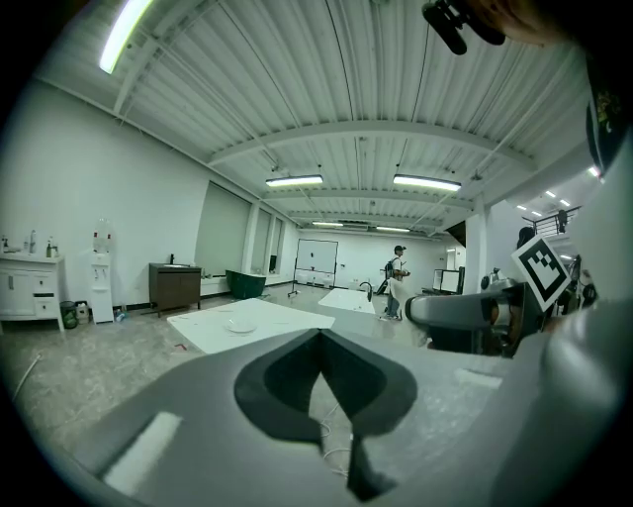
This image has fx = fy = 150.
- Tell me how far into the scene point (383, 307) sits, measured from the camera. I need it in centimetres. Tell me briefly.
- Around 376 centimeters.
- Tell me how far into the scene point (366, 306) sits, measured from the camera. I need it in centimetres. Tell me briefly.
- Around 198 centimeters.
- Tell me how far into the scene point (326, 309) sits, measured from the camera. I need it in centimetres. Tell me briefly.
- Around 186 centimeters.
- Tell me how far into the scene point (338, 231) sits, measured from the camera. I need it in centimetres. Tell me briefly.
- Around 529 centimeters.
